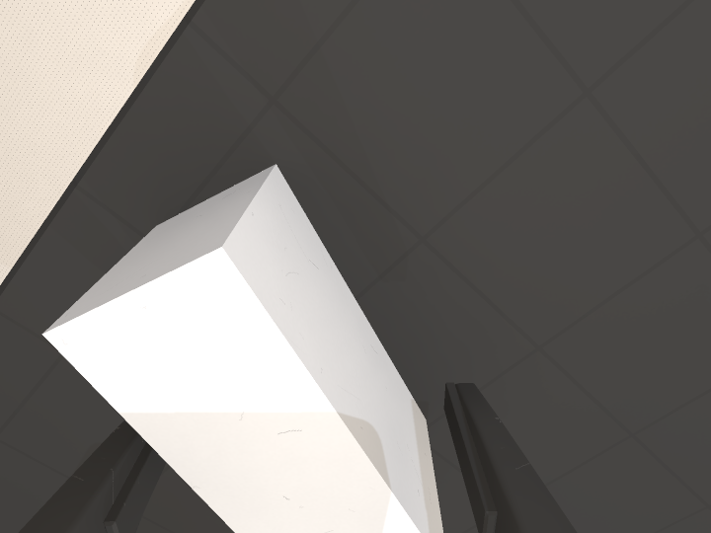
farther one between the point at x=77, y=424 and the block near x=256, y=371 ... the point at x=77, y=424
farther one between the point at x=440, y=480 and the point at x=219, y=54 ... the point at x=440, y=480
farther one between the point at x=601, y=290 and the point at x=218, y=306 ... the point at x=601, y=290
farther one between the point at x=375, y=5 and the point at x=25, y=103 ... the point at x=25, y=103
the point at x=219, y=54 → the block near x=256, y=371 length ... 6.7 centimetres
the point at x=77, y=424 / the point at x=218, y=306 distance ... 11.1 centimetres
